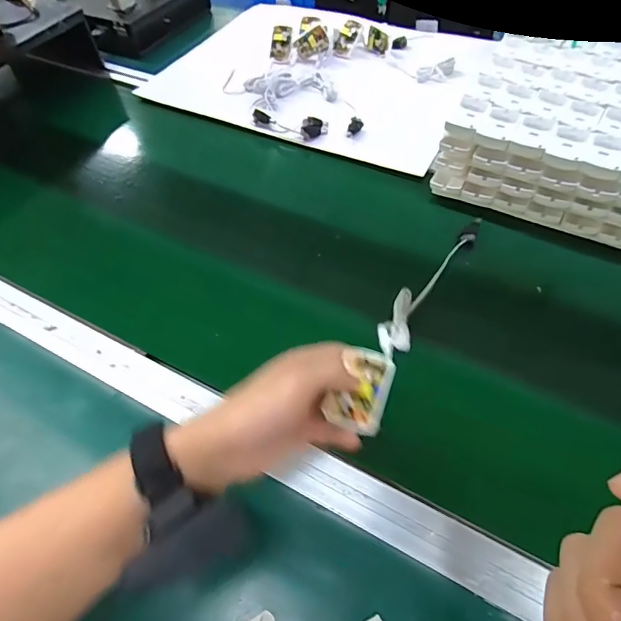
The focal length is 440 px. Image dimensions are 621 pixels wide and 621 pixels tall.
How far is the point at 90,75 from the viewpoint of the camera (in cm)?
78.3

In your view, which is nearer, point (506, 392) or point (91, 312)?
point (506, 392)

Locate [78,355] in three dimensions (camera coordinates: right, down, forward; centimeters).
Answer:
(-23.7, 4.6, 45.1)

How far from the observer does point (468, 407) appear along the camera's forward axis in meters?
0.495

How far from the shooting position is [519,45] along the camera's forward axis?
651 millimetres

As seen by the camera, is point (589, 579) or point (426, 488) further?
point (426, 488)

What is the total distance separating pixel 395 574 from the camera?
328 mm

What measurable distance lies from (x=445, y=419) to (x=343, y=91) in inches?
20.98

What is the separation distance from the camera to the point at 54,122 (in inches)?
30.59

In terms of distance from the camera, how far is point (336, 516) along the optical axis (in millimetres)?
352

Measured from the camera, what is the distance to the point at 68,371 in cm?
43.2

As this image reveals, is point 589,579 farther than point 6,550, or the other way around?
point 6,550

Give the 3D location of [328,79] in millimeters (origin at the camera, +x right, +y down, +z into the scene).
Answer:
(30, -386, 736)

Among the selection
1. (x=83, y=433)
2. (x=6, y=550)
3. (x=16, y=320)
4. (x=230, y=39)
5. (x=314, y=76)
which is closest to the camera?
(x=6, y=550)

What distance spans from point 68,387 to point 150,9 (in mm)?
795

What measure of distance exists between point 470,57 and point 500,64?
0.169 metres

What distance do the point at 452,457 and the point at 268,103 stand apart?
22.63 inches

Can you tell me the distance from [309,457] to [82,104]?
76.7cm

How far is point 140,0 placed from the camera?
849mm

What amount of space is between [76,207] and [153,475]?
72.5 centimetres

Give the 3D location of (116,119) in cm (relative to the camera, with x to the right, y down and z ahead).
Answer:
(-37.7, -37.1, 85.4)

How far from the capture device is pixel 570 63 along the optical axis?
615 mm

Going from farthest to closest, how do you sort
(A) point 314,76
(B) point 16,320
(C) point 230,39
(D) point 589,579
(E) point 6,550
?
(C) point 230,39
(A) point 314,76
(B) point 16,320
(E) point 6,550
(D) point 589,579
